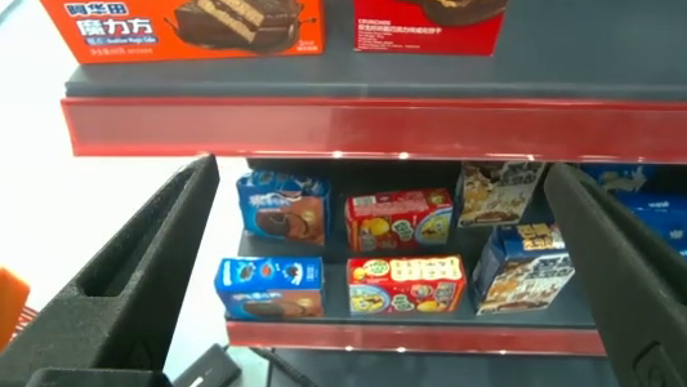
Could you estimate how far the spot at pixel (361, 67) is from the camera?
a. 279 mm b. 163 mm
a. 279 mm
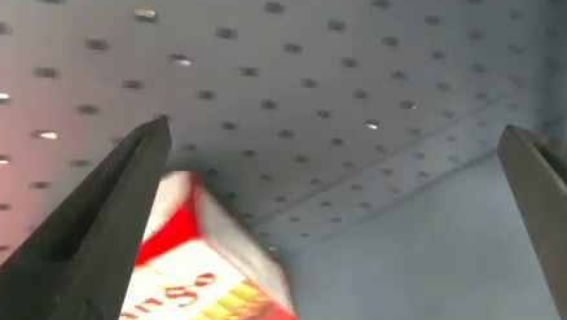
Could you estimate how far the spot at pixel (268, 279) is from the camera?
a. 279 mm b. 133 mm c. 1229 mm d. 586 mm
a. 279 mm
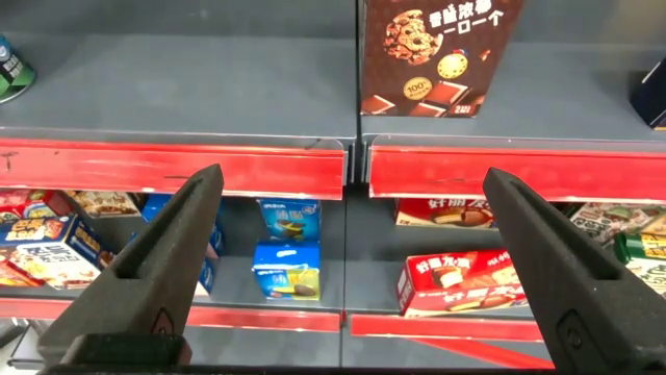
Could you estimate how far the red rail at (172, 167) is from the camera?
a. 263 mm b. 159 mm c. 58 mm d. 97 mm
a. 263 mm
